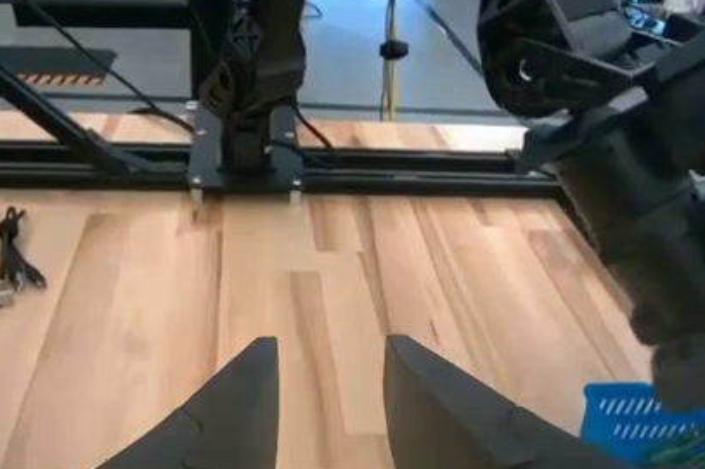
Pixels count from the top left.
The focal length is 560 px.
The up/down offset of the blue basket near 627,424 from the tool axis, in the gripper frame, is 18.4 centimetres down.
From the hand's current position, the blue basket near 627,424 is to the right.
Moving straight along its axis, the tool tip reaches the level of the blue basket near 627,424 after 22.8 centimetres.
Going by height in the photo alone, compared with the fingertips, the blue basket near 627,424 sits lower.
